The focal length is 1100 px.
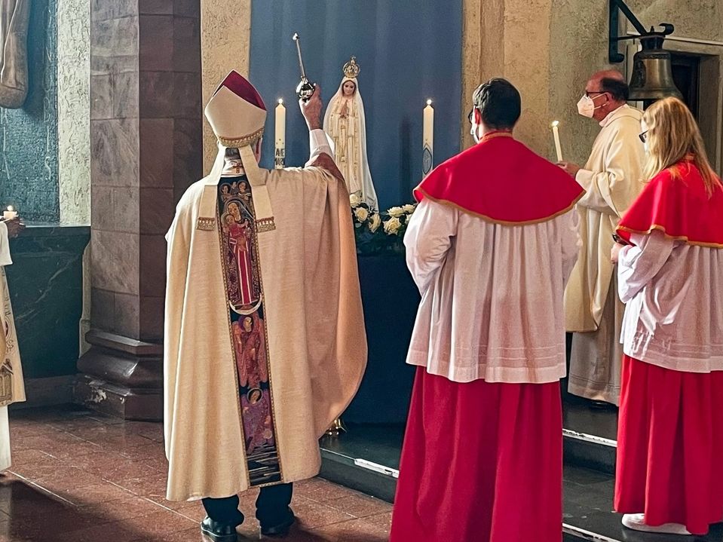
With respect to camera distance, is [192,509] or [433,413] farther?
[192,509]

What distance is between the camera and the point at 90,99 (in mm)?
6948

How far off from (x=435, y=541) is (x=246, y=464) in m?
0.82

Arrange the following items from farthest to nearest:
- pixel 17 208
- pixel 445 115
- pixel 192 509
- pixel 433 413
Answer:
pixel 17 208 > pixel 445 115 > pixel 192 509 > pixel 433 413

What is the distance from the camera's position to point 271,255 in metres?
4.26

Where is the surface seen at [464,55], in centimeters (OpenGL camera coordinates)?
(60, 126, -643)

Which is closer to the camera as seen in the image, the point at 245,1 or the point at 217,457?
the point at 217,457

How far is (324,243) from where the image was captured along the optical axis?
4377mm

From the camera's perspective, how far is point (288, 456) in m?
4.25

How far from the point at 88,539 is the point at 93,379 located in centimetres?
269

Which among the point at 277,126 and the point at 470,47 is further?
the point at 470,47

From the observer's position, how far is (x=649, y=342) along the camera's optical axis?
4126 mm

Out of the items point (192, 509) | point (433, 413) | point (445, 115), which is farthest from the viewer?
point (445, 115)

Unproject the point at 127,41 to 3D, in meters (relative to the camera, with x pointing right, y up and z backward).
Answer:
(-1.42, 1.39, -6.62)

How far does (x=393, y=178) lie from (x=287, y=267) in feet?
7.46

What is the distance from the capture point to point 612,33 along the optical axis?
6.84 meters

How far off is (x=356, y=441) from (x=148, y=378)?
172cm

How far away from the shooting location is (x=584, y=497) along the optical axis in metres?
4.58

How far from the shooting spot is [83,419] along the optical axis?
6.59 metres

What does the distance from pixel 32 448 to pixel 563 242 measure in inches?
133

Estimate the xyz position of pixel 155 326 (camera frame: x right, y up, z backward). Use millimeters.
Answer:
(-1266, -339, -6724)

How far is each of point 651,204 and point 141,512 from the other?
2456 mm

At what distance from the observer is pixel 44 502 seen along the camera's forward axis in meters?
4.82
